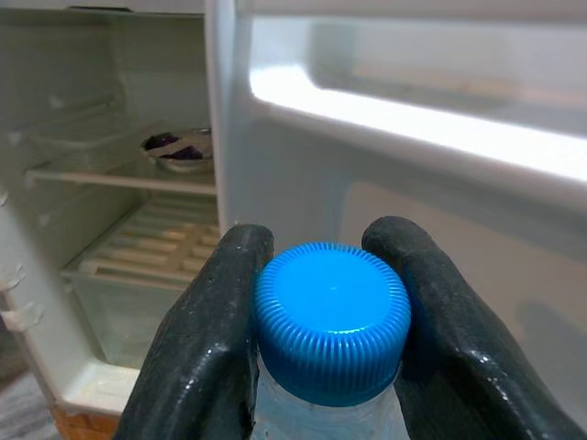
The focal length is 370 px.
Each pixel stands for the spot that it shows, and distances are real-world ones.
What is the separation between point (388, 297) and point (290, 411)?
28mm

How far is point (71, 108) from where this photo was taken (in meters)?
0.60

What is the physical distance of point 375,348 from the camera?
61 mm

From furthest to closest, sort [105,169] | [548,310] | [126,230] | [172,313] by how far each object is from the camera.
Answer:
[126,230] → [105,169] → [548,310] → [172,313]

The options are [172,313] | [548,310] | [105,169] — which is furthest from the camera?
[105,169]

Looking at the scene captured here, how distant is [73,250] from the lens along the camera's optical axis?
632mm

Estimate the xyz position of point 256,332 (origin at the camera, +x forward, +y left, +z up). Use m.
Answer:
(0.067, 0.007, -0.021)

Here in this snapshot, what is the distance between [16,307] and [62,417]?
1.007 feet

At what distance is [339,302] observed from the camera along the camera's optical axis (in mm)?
67

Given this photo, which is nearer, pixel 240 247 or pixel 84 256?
pixel 240 247

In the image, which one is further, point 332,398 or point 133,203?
point 133,203

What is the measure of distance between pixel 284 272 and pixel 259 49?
14.3 centimetres

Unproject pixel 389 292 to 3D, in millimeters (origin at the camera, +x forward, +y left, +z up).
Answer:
(69, -18, -14)

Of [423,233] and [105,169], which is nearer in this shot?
[423,233]

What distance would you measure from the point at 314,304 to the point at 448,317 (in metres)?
0.02

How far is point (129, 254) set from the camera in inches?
24.30

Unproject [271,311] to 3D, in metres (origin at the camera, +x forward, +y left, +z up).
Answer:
(0.066, 0.004, -0.017)

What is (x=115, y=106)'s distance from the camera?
0.69m

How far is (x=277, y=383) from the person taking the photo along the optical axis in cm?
6.8

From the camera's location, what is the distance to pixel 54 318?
61.0 centimetres

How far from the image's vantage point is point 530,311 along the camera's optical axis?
7.12 inches

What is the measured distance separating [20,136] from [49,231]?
149 millimetres

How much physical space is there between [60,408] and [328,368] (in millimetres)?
804
